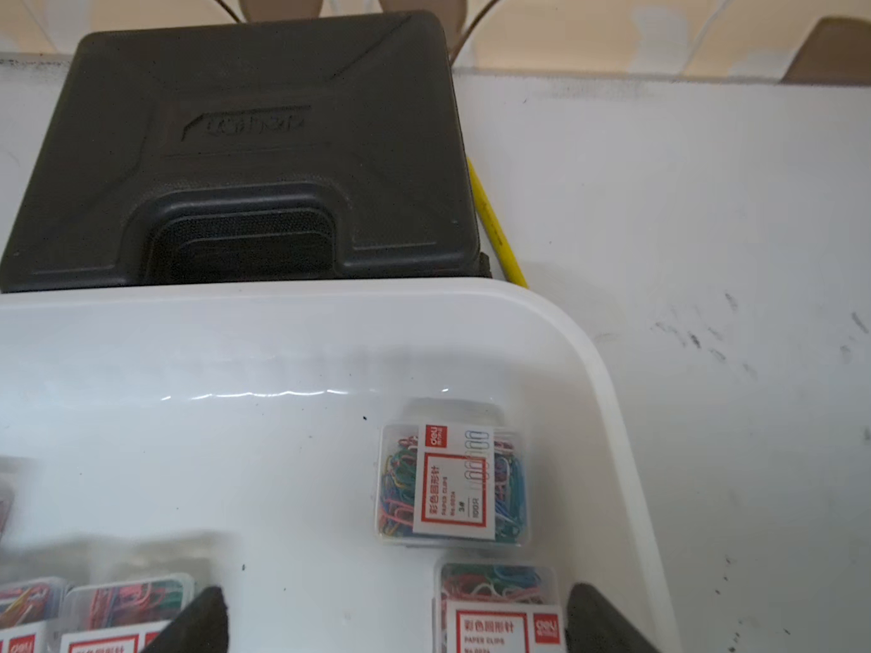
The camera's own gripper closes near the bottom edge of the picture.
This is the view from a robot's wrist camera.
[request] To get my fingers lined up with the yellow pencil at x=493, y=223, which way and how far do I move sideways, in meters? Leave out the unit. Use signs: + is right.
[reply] 0.063
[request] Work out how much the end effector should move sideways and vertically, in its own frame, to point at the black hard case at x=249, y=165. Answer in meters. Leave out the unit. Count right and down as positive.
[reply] [-0.078, -0.079]
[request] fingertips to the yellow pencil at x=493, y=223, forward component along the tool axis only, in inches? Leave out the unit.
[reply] 9.0
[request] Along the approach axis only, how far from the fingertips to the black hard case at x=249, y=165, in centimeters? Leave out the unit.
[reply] 18.1
